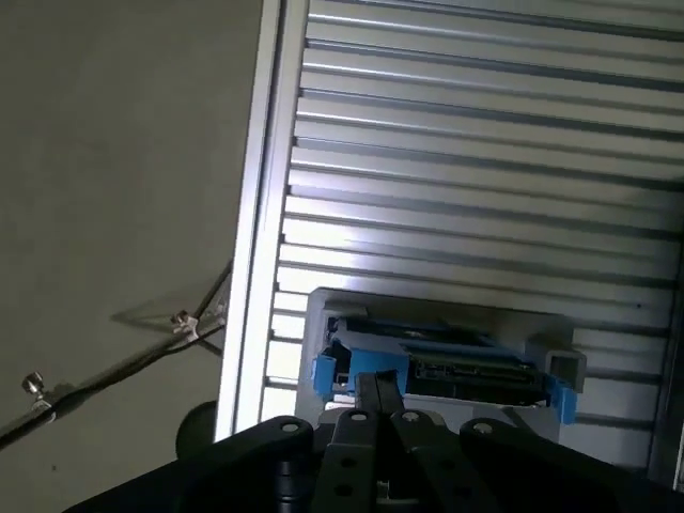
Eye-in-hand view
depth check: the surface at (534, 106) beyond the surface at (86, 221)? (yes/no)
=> No
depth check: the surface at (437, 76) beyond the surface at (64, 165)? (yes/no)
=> No
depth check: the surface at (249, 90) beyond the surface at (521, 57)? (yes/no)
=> Yes
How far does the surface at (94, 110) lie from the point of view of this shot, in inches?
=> 46.6 inches
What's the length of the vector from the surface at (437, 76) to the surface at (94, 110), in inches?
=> 46.2 inches
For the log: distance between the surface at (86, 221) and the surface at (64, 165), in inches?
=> 6.8 inches
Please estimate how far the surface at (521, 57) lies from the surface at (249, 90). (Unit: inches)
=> 38.0 inches
